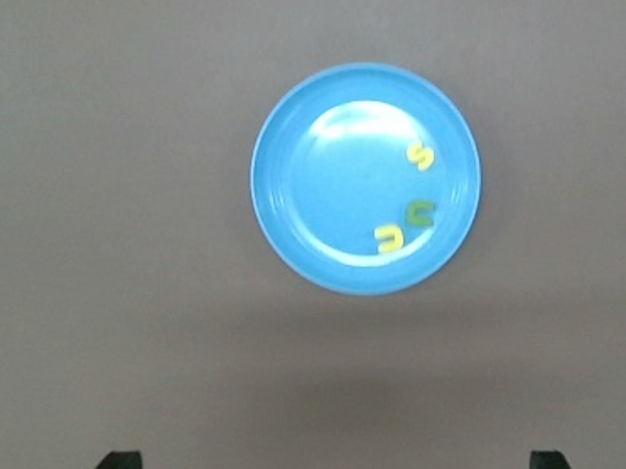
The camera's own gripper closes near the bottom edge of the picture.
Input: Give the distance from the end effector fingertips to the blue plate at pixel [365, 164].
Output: 42.7 centimeters
